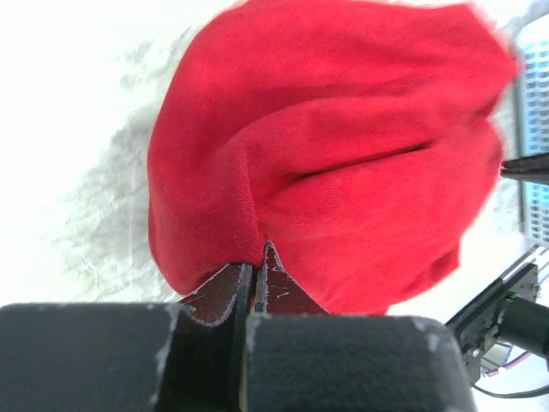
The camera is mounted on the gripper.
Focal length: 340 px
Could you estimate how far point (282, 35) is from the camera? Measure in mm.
About 185 millimeters.
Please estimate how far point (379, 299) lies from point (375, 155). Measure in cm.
About 10.0 centimeters.
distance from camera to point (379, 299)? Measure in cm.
About 23.3 centimeters.
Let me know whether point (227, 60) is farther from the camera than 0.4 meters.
No.
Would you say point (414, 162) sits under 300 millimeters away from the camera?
Yes.
